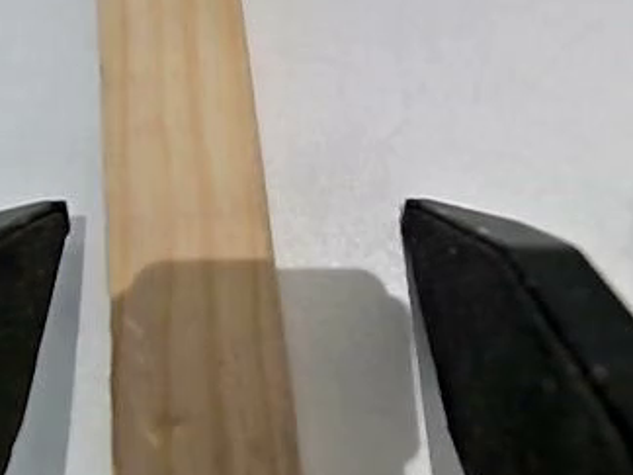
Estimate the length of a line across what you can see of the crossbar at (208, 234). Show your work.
True size ≈ 2.6 cm
Opposite edges: (109, 246), (268, 228)
Apparent size = √((268 - 109)² + (246 - 228)²) = 160 px
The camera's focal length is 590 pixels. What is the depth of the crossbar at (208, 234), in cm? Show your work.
Depth = focal length × true size / apparent size = 590 × 2.6 / 160 = 9.6 cm
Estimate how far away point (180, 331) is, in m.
0.089
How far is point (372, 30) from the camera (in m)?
0.123
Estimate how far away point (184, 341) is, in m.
0.089
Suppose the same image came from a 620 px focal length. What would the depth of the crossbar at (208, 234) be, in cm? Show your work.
Depth = focal length × true size / apparent size = 620 × 2.6 / 160 = 10.1 cm
